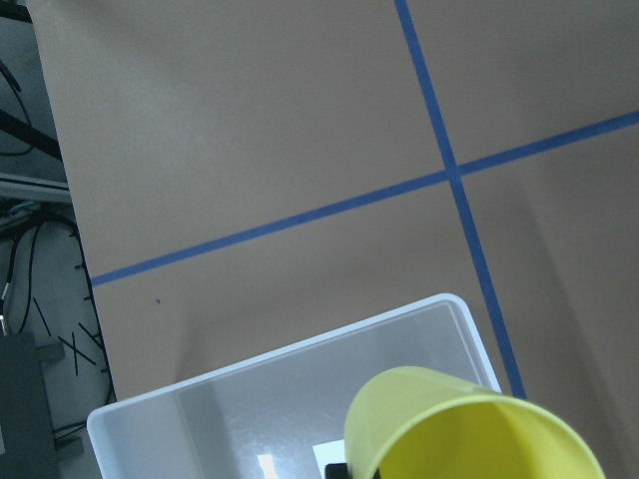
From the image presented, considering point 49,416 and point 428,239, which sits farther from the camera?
point 49,416

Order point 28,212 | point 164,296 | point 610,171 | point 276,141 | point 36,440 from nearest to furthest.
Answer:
point 610,171
point 276,141
point 164,296
point 36,440
point 28,212

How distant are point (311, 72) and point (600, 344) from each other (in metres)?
0.342

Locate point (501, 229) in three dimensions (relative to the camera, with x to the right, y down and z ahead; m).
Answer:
(0.152, -0.011, 0.390)

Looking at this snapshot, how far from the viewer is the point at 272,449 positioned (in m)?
0.444

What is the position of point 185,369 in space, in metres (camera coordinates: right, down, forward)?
(-0.138, 0.131, 0.475)

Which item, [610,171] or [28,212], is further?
[28,212]

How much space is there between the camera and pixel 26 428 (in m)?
1.250

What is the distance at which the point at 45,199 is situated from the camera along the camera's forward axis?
4.081 ft

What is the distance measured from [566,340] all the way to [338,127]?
0.874 feet

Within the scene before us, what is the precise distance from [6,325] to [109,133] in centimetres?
128.8

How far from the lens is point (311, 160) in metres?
0.438

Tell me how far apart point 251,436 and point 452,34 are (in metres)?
0.414

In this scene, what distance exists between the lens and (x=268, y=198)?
17.75 inches

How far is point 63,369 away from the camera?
1.394 m

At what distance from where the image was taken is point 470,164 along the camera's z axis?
15.64 inches

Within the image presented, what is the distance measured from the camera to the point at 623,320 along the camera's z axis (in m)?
0.363

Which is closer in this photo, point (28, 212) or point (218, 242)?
point (218, 242)

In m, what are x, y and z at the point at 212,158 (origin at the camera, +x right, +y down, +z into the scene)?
(-0.109, -0.085, 0.468)

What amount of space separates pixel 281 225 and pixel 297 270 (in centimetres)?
4.7

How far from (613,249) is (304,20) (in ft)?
1.107

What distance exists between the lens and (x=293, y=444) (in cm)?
43.8

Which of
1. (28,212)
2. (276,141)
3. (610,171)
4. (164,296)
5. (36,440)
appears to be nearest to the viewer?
(610,171)
